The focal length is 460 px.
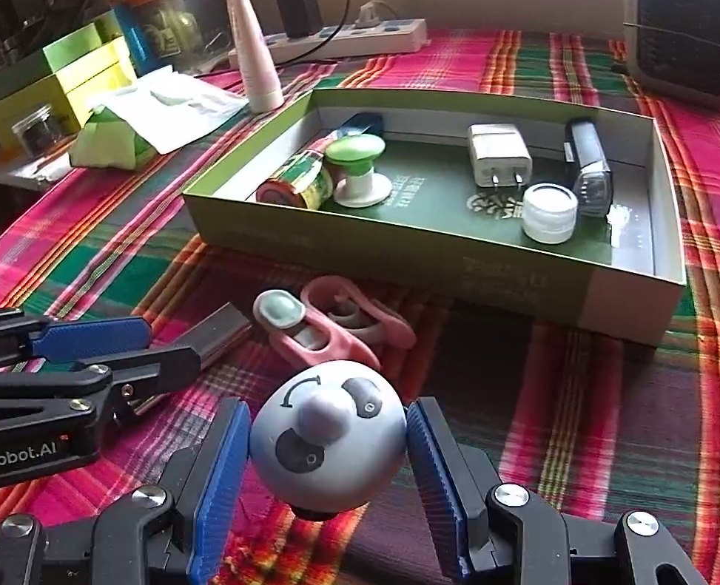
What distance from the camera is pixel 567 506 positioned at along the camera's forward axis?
0.12 m

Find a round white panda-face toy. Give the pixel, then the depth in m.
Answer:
[328, 442], 0.111 m

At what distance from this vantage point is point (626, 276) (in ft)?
0.47

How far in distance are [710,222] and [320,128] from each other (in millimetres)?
281

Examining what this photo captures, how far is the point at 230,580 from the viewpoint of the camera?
0.12 m

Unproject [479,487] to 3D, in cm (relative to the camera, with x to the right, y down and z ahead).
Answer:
(2.4, 3.8, 8.3)

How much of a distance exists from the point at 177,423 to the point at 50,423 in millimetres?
77

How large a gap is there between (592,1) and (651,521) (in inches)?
24.19

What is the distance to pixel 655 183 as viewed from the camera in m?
0.21

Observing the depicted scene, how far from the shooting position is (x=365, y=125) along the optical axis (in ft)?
0.97

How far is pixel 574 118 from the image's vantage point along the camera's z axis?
0.24m

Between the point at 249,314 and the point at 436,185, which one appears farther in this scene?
the point at 436,185

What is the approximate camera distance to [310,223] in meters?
0.20

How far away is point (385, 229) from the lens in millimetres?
183

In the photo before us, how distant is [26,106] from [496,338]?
71.4 cm

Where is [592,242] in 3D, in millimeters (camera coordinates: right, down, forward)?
(116, -25, 205)

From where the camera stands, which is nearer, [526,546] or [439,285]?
[526,546]

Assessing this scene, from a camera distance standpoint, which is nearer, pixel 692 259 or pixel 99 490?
pixel 99 490
